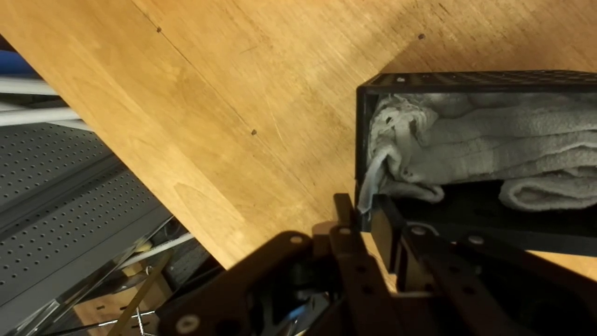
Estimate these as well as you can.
### distance camera the grey-white towel at (471,144)
It's 20.4 centimeters away.

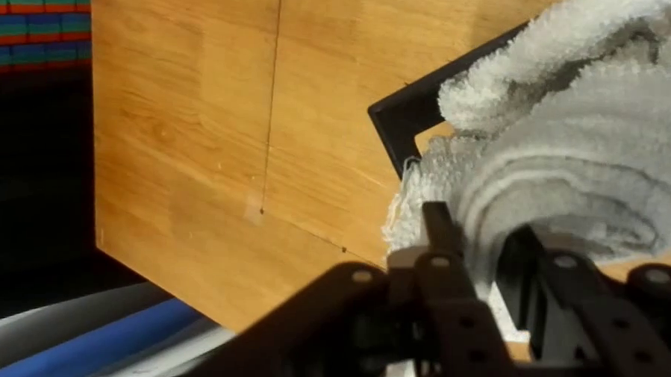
### distance camera the point at (143,55)
It's 51.7 centimeters away.

